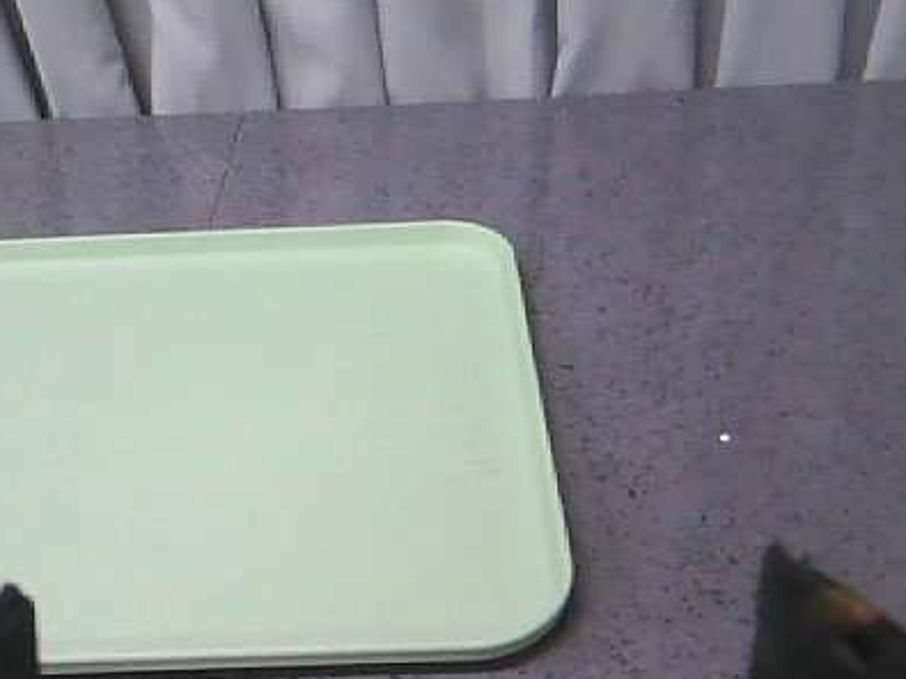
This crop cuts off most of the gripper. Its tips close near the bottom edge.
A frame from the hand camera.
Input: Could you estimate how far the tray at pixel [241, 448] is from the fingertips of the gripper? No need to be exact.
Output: 33 cm
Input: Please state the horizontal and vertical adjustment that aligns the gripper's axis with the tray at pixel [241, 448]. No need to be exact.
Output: 5 cm left, 12 cm down
